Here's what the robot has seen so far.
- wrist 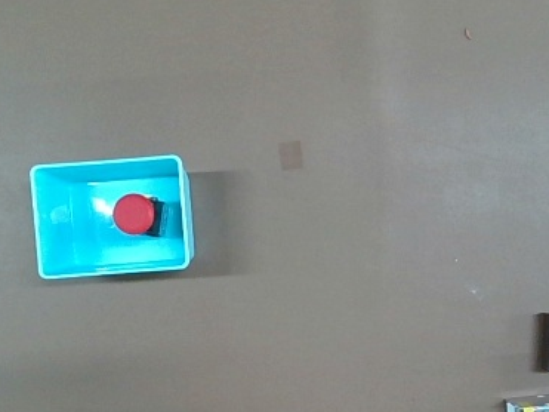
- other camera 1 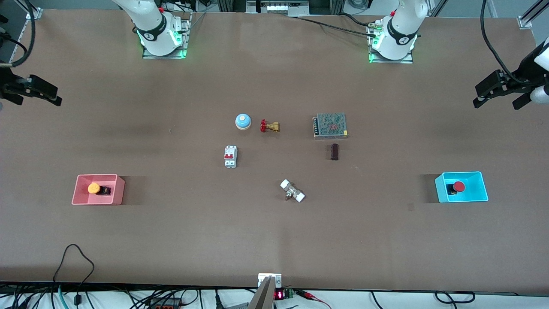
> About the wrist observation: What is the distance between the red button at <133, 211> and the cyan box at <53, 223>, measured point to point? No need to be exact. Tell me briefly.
I get 0.10 meters.
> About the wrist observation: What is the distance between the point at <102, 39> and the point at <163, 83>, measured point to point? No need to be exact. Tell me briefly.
I'd say 0.08 meters.
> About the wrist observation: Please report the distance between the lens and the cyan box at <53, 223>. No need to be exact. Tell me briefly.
It's about 0.58 meters away.
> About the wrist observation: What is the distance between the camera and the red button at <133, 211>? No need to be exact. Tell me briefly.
Approximately 0.55 meters.
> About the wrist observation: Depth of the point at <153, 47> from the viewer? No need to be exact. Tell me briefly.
Somewhere near 0.64 meters.
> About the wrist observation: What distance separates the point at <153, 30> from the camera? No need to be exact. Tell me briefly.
Approximately 0.64 meters.
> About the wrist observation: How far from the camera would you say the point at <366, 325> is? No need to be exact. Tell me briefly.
Depth: 0.61 meters.
